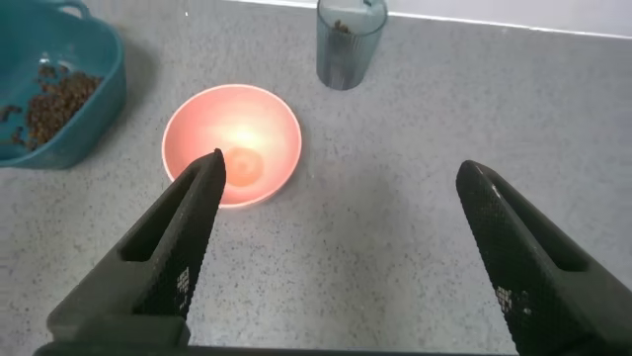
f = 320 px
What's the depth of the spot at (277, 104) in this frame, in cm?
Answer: 36.5 centimeters.
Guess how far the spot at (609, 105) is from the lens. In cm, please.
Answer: 48.1 centimeters.
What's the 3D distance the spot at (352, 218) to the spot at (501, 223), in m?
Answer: 0.298 meters.
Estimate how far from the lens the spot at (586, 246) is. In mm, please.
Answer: 394 millimeters.
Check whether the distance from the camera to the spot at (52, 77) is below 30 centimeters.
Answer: No.
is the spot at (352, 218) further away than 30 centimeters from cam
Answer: Yes.
